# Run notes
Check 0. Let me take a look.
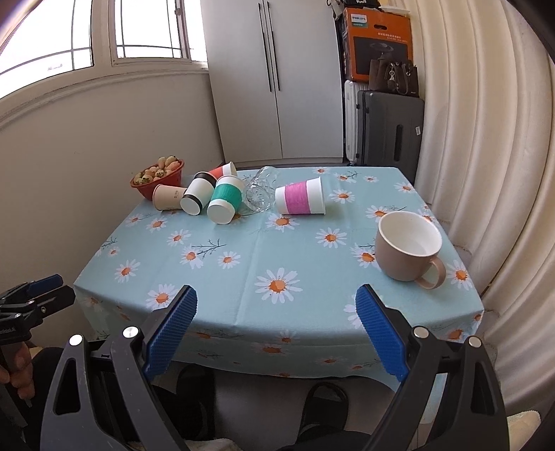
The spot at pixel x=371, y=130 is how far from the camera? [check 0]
108 centimetres
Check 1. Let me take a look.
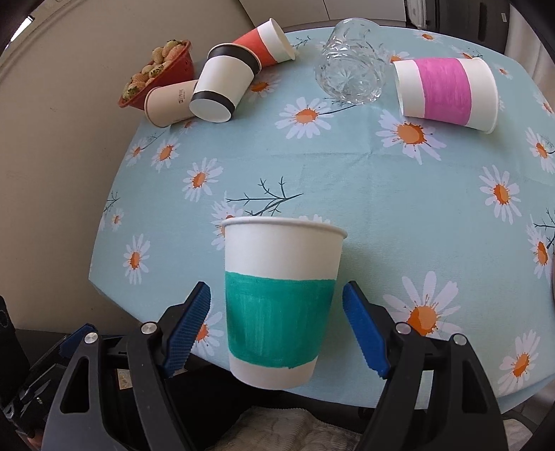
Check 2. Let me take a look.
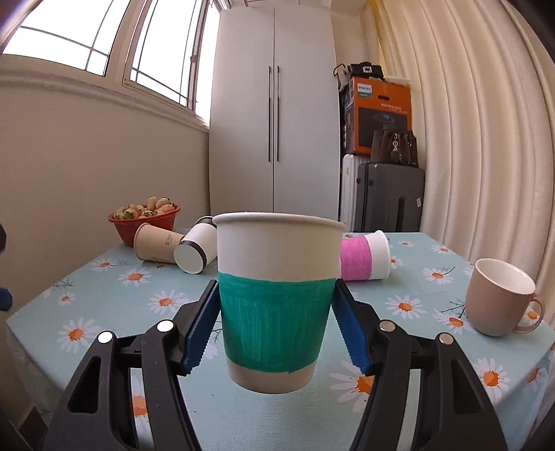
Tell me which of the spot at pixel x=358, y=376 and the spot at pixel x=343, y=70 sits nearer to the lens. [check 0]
the spot at pixel x=358, y=376
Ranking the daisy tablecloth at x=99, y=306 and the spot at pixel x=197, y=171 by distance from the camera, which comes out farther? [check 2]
the spot at pixel x=197, y=171
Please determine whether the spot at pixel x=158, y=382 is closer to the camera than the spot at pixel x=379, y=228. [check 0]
no
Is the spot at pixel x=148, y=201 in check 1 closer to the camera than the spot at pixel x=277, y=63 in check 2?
yes
